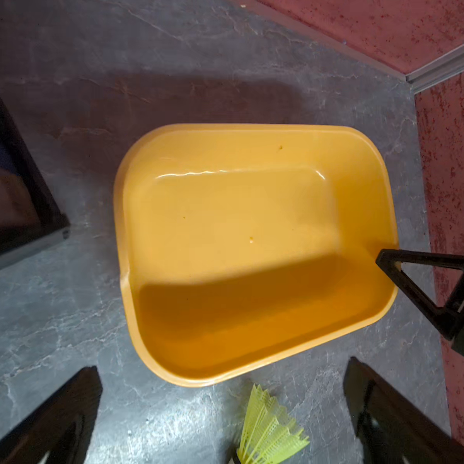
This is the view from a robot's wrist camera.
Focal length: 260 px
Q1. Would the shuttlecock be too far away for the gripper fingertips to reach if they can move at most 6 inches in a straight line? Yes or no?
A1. Yes

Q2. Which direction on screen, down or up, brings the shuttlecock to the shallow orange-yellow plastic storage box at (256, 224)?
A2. up

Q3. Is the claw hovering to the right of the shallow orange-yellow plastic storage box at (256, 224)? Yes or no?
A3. No

